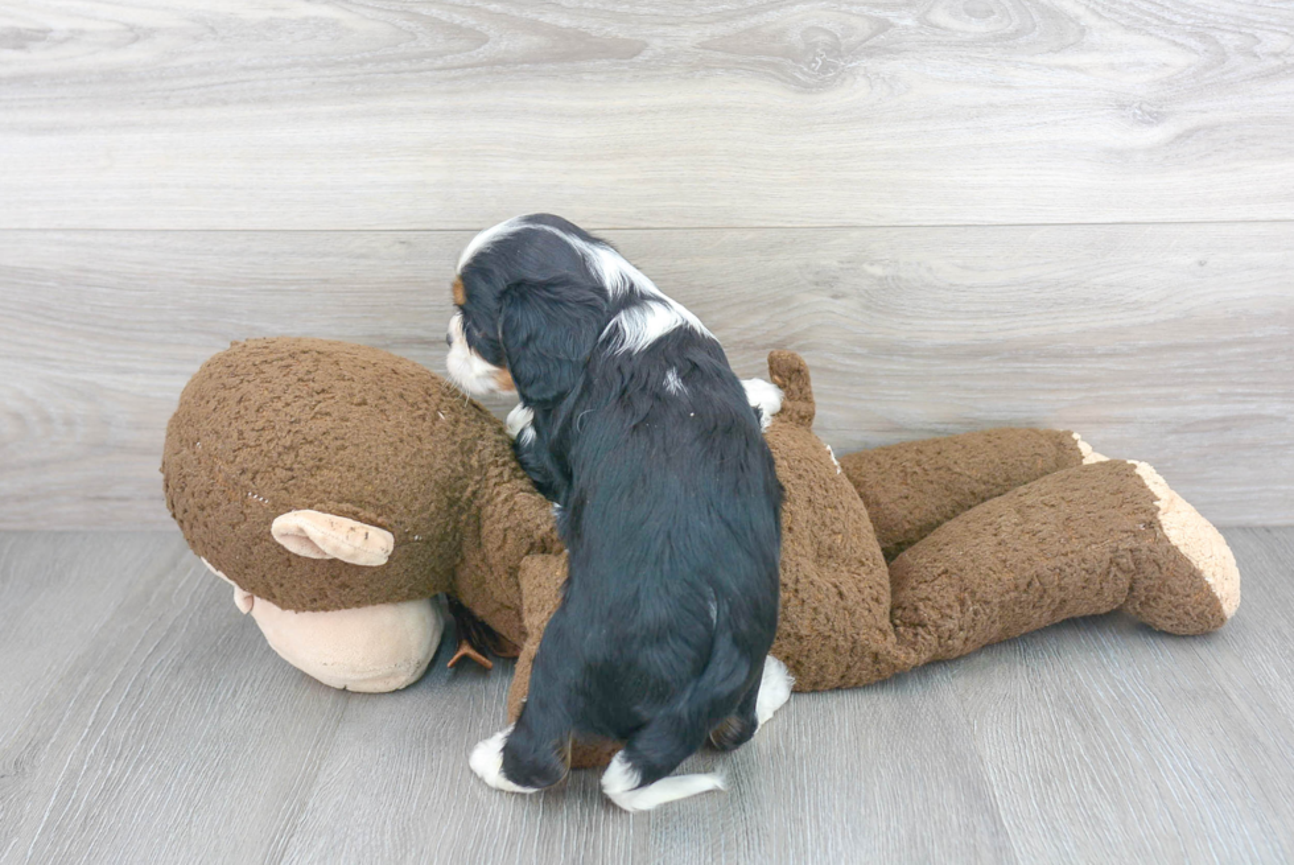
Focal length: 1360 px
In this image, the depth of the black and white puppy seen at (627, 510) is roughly 69 cm.
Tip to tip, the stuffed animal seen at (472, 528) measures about 61 cm.
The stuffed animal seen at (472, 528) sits 77 cm from the camera.
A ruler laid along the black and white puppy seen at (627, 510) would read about 30 cm.
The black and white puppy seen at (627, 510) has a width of 11 cm.
